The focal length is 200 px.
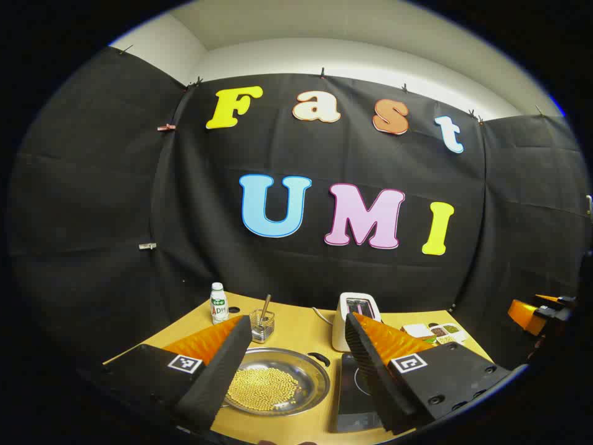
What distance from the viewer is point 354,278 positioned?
0.910m

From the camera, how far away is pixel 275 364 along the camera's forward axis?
0.398 m

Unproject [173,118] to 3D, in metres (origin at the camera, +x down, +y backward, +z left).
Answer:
(-0.683, -0.821, 0.709)

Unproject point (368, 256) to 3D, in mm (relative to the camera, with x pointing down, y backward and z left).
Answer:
(184, -898, -348)

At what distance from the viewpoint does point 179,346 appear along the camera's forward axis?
0.079m

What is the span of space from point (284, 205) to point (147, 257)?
0.792 m

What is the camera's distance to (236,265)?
921mm

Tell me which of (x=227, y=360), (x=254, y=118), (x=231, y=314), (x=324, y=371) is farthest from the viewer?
(x=254, y=118)

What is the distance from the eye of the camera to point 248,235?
935mm

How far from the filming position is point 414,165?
833mm

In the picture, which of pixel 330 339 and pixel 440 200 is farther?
pixel 440 200

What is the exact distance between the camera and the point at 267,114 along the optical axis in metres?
0.885

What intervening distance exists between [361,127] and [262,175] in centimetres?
56.8

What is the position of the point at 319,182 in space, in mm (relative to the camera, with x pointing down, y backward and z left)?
(-214, -899, -105)

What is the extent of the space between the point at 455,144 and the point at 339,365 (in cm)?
129.5

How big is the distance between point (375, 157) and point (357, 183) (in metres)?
0.182

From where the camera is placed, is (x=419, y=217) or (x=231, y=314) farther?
(x=419, y=217)

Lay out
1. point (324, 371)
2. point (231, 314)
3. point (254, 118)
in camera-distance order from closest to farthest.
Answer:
point (324, 371)
point (231, 314)
point (254, 118)

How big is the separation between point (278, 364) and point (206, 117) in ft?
4.219

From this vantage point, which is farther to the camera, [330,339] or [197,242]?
[197,242]

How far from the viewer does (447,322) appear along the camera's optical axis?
54.7cm

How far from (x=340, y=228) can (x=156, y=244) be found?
0.964m

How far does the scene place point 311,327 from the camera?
63.7 cm
